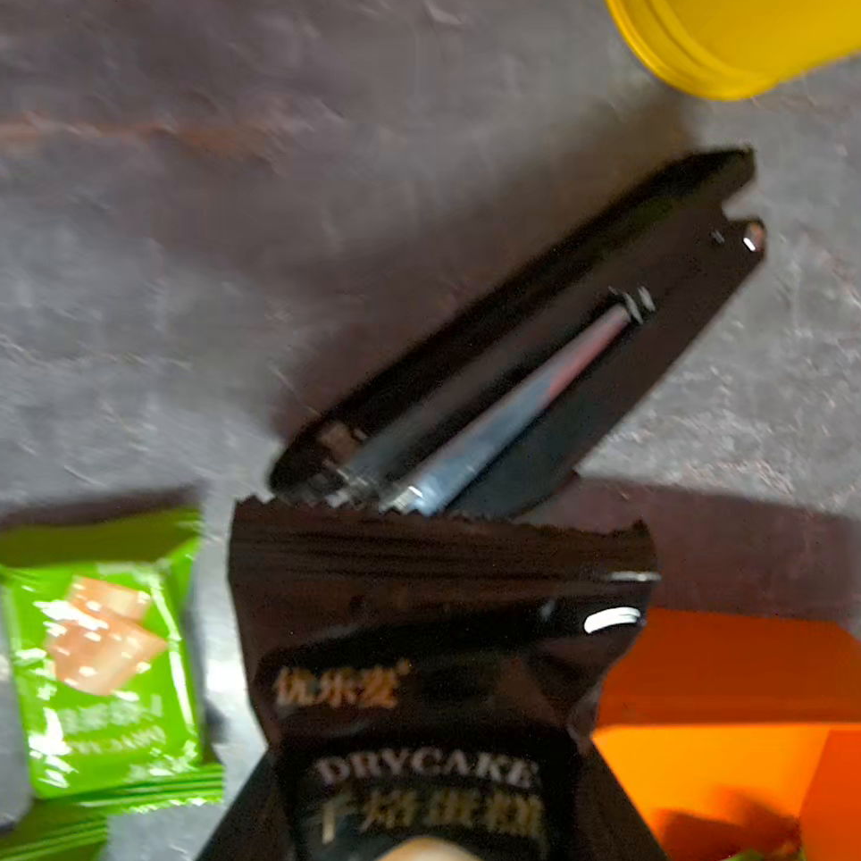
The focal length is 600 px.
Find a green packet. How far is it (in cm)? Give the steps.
Pixel: (93, 584)
Opposite edges: (90, 525), (123, 812)
Span in pixels = sqrt((123 - 90)^2 + (812 - 525)^2) = 289 px
Actual span: about 8.1 cm
Depth = focal length * actual span / span in pixels = 600 * 8.1 / 289 = 16.8 cm
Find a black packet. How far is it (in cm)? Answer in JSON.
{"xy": [409, 737], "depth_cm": 7.2}
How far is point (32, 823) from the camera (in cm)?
18.1
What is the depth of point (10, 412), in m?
0.15
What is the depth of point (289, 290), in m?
0.17
